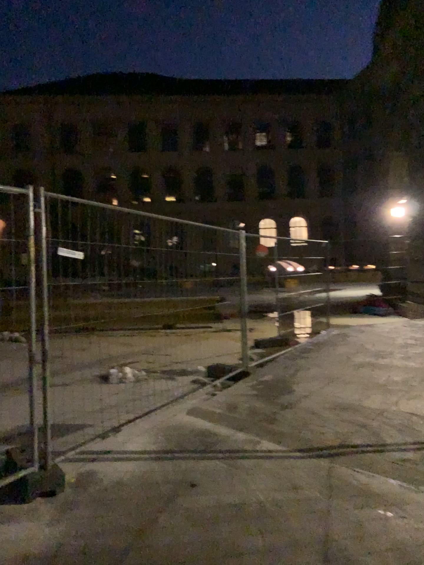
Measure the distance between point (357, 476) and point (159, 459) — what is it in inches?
56.3

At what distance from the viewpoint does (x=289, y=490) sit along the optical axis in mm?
3033

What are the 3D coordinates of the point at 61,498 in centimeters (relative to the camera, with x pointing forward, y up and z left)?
(293, -139, 93)

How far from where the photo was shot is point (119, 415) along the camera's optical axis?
12.5ft

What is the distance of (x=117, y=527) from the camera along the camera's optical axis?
262cm

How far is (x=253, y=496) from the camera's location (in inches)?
116

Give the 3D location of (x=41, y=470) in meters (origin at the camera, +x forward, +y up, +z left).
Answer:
(2.99, -1.23, 1.08)

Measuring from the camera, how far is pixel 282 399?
4883mm

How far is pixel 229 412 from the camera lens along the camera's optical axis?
4.57 meters

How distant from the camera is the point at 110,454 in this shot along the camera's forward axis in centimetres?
359

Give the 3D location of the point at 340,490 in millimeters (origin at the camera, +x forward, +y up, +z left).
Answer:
(3020, -1372, -828)

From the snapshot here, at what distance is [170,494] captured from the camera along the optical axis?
300cm

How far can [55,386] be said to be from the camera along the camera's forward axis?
316 centimetres

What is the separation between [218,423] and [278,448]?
2.40 feet
